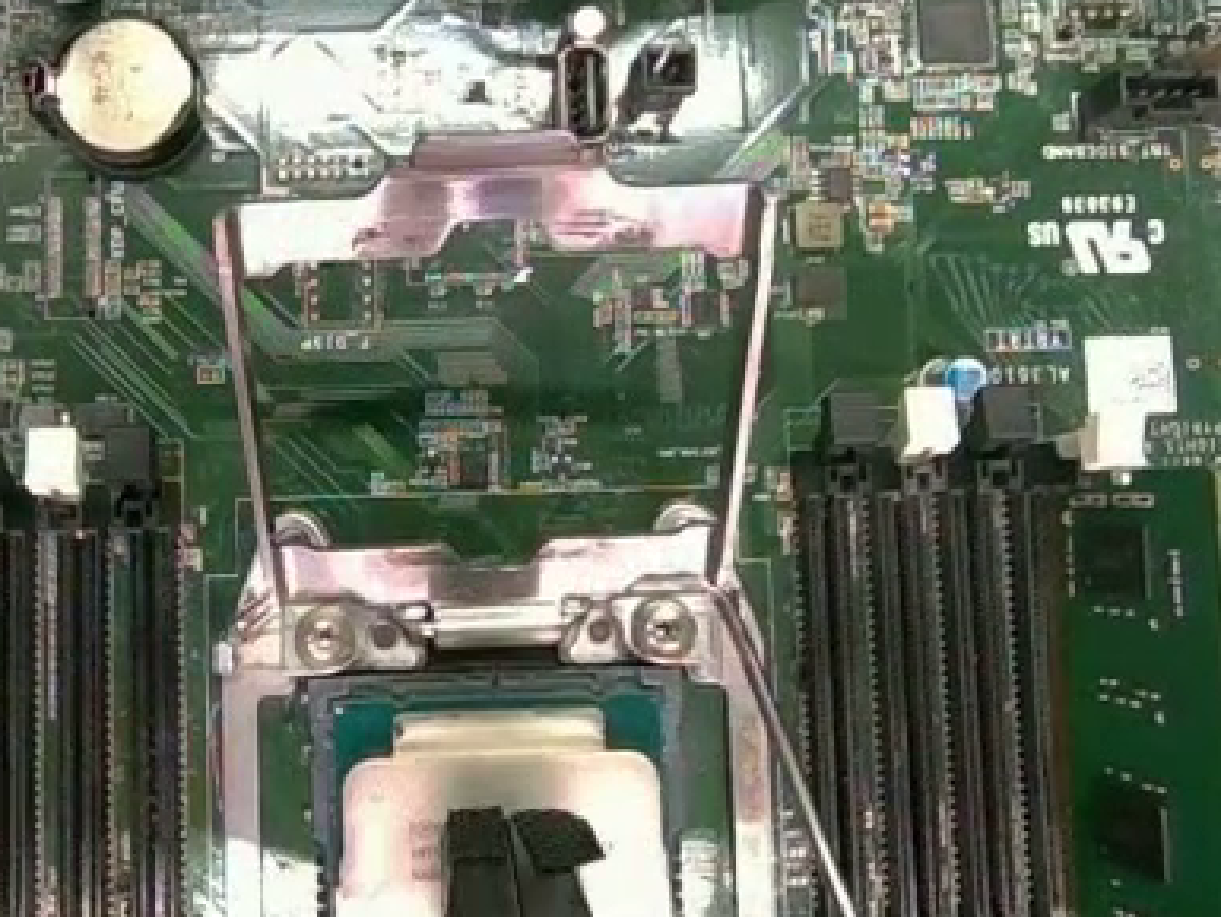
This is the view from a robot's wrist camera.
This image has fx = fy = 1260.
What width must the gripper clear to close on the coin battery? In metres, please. 0.022 m.
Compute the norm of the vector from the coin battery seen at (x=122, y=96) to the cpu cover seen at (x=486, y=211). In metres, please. 0.054 m.
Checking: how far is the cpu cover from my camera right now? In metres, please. 0.178 m.
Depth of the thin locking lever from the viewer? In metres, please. 0.173 m.
